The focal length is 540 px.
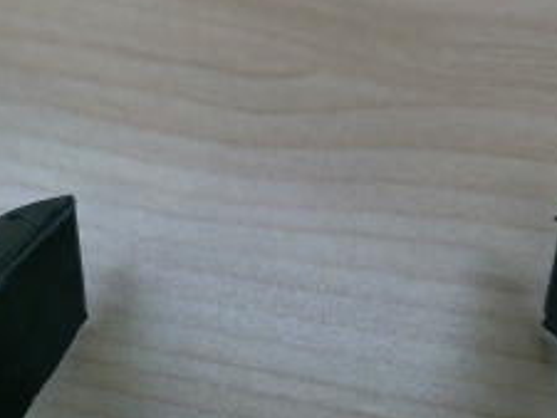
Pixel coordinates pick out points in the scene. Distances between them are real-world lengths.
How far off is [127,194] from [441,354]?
0.070m

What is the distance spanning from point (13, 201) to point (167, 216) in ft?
0.108

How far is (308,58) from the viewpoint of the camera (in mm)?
127

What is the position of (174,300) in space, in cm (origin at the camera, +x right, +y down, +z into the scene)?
(-2.0, 1.8, 10.5)

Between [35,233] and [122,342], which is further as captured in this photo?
[122,342]

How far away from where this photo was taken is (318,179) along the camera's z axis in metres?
0.115

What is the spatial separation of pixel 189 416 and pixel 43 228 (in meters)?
0.044

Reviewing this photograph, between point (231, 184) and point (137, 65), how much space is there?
38 millimetres

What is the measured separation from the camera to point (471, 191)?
0.377 feet

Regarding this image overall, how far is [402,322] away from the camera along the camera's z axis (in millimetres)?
104

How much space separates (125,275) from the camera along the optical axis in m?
0.106

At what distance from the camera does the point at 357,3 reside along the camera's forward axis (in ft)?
0.438

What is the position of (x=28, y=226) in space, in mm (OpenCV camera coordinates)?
(-35, 2, 75)

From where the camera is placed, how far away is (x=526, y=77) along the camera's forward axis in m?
0.126

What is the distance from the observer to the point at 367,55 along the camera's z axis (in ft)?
0.418

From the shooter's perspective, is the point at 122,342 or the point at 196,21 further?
the point at 196,21

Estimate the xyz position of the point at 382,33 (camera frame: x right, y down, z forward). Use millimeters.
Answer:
(25, -43, 130)

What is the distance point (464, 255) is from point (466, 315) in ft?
0.039

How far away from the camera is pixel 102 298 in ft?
0.343

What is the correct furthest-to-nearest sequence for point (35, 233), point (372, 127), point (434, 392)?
point (372, 127) → point (434, 392) → point (35, 233)

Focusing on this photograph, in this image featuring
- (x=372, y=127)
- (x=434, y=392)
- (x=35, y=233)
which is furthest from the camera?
(x=372, y=127)

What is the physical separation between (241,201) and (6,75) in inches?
2.54

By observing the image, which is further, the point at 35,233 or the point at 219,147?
the point at 219,147
